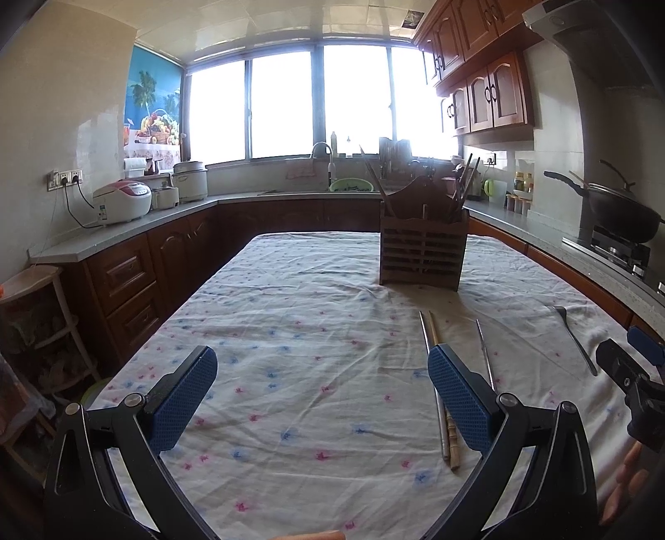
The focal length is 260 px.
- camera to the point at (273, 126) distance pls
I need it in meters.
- 2.049 meters.
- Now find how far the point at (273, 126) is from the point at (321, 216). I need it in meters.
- 1.182 meters.
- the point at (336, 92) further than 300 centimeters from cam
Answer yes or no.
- No.
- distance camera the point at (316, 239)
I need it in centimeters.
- 69.9 centimeters.
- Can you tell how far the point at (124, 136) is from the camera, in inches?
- 49.6 inches.
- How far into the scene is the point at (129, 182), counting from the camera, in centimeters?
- 99.7 centimeters.
